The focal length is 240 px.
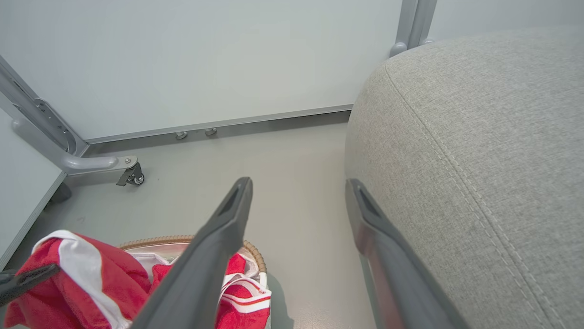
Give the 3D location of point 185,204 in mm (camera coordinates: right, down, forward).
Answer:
(-280, 104, 612)

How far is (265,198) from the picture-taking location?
0.591 m

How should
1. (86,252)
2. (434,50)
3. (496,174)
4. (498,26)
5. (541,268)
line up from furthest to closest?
(498,26)
(434,50)
(86,252)
(496,174)
(541,268)

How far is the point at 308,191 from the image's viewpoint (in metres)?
0.590

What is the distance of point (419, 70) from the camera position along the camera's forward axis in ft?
0.913

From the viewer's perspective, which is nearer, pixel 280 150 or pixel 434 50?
pixel 434 50

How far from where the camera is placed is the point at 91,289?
219mm

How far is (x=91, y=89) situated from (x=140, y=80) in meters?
0.143

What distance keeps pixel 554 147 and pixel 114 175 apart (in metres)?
0.929

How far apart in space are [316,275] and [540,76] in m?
0.429

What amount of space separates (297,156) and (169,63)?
0.404m

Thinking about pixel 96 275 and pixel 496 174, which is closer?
pixel 496 174

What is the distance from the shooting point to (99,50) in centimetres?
53.4

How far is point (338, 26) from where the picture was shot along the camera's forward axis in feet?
1.742

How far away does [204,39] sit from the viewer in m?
0.534

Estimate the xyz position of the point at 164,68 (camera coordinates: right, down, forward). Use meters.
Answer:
(-0.319, -0.240, 0.577)

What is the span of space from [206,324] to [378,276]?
0.171ft

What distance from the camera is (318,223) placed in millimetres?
528

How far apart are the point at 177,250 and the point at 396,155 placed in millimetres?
367

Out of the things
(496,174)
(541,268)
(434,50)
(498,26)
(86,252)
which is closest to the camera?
(541,268)

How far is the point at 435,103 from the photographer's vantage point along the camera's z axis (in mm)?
237

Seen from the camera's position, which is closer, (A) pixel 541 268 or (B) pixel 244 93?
(A) pixel 541 268

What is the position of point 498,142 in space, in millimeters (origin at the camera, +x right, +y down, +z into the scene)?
(166, -18, 185)
